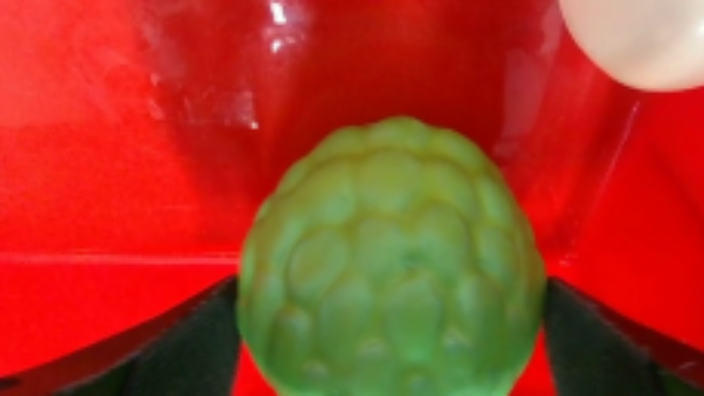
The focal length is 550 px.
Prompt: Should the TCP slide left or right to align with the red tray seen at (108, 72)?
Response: Left

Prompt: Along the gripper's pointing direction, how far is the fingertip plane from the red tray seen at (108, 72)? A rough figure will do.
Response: 4 cm

